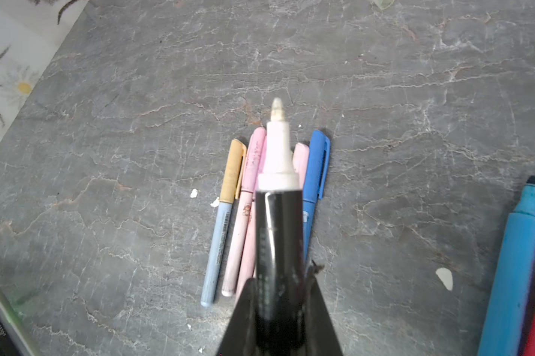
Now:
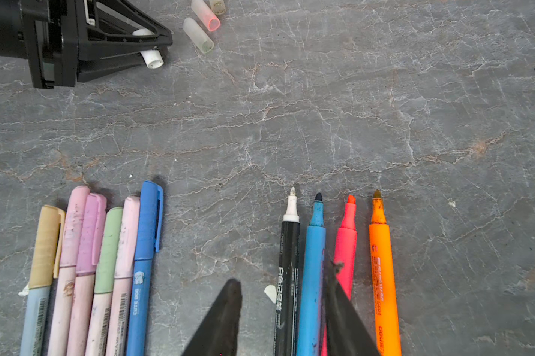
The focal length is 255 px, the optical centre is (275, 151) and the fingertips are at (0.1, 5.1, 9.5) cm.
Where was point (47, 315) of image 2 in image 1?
[229, 226]
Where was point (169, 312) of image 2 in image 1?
[326, 257]
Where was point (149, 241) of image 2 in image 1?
[314, 186]
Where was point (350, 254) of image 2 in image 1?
out of view
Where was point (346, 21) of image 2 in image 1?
out of view
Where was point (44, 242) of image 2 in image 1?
[231, 168]
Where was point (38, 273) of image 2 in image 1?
[226, 191]
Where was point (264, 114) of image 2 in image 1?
[452, 75]
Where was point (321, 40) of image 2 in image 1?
out of view
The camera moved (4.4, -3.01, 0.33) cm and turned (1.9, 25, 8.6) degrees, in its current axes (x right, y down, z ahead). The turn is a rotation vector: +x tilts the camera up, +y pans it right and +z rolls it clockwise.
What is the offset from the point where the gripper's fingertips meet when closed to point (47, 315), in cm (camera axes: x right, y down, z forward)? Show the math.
Match in image 1: (229, 226)
Lens distortion: small
Corrected for the turn = (229, 226) rotated by (-1.9, -25, -8.6) degrees = (110, 268)
Disparity in x = 110 - 47 = 63 px
Pixels from centre = 110 - 275 = -165 px
Depth = (focal length · move right - pixels from centre · move ahead) / disparity = (255 · 4.4 - (-165) · 0.33) / 63 = (1122 - (-54.45)) / 63 = 1176.45 / 63 = 18.7 cm
Right of the camera ≈ -16.9 cm
Down from the camera ≈ 11.3 cm
From the fingertips = (right, down, depth) - fingertips = (-16.9, 11.3, 18.7) - (0.1, 5.1, 9.5) = (-17.0, 6.2, 9.2) cm
Would the fingertips close on that exact spot? no
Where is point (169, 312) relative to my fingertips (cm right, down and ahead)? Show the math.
Match in image 1: (326, 257)
Lens distortion: small
Corrected for the turn = (326, 257) rotated by (-1.9, -25, -8.6) degrees = (230, 266)
Disparity in x = 230 - 169 = 61 px
Pixels from centre = 230 - 275 = -45 px
Depth = (focal length · move right - pixels from centre · move ahead) / disparity = (255 · 4.4 - (-45) · 0.33) / 61 = (1122 - (-14.85)) / 61 = 1136.85 / 61 = 18.6 cm
Right of the camera ≈ -7.8 cm
Down from the camera ≈ 11.0 cm
From the fingertips = (right, down, depth) - fingertips = (-7.8, 11.0, 18.6) - (0.1, 5.1, 9.5) = (-7.9, 5.9, 9.1) cm
Would the fingertips close on that exact spot? no
